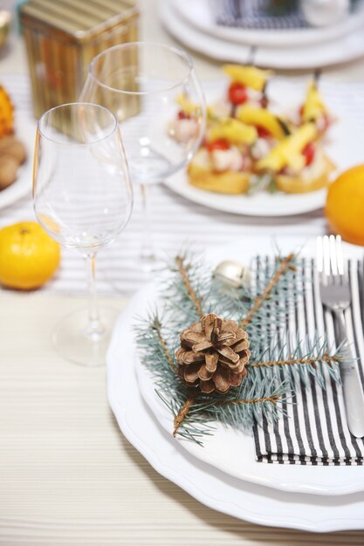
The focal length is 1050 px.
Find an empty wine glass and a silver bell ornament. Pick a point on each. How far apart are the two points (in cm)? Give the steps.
Empty wine glass: at (83, 208), depth ≈ 77.0 cm
Silver bell ornament: at (233, 274), depth ≈ 78.3 cm
Difference across the image ≈ 12.1 cm
Depth difference = 78.3 − 77.0 = 1.3 cm
Distance = √(difference across the image² + depth difference²) = √(12.1² + 1.3²) = 12.2 cm
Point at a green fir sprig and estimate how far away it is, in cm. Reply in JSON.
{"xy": [264, 337], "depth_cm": 73.5}
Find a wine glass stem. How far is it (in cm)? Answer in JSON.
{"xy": [93, 306], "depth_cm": 79.8}
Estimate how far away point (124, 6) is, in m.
0.97
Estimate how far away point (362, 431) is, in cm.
67.7
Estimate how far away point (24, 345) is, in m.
0.80
